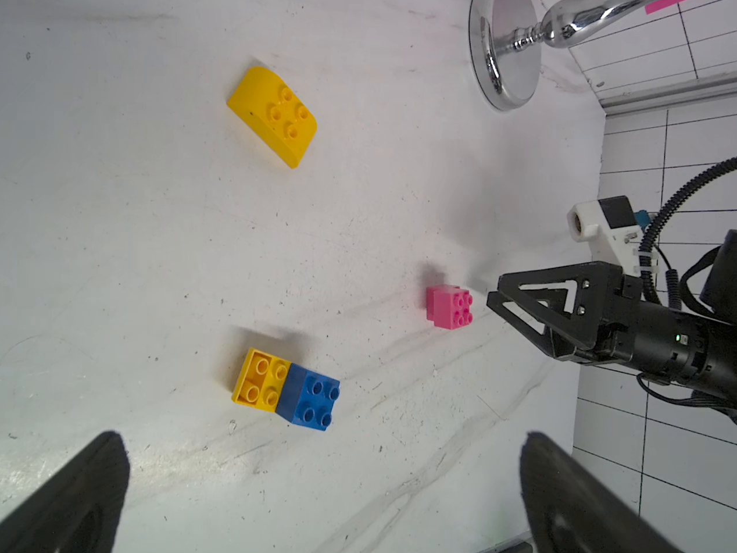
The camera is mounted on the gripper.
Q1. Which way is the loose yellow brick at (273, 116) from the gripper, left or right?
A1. left

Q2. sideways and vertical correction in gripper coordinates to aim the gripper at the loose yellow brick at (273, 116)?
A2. 1.1 inches left; 1.3 inches up

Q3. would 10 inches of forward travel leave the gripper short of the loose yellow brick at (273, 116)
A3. no

